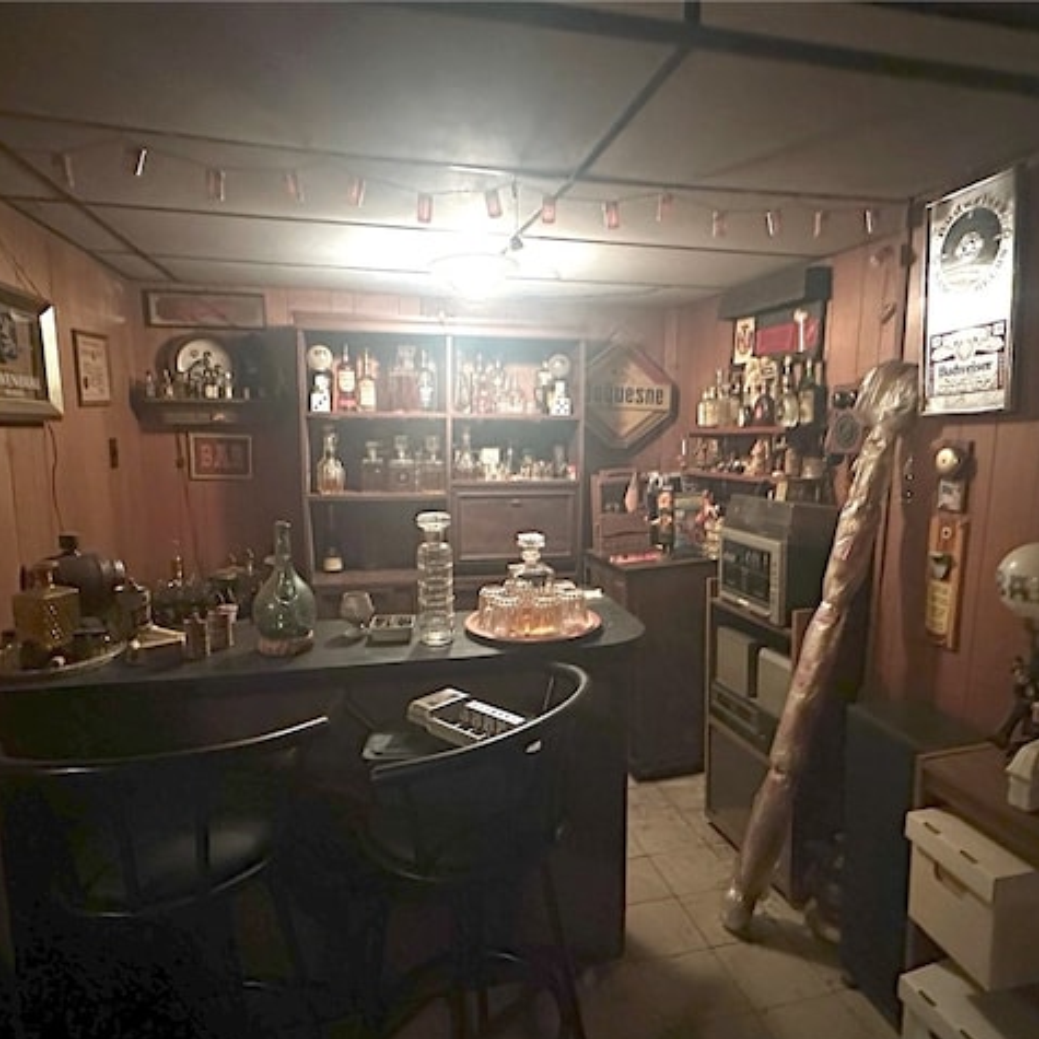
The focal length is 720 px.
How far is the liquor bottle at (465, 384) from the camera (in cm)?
362.7
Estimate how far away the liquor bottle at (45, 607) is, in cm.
165.1
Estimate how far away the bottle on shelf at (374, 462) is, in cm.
355.3
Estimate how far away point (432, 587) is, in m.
1.963
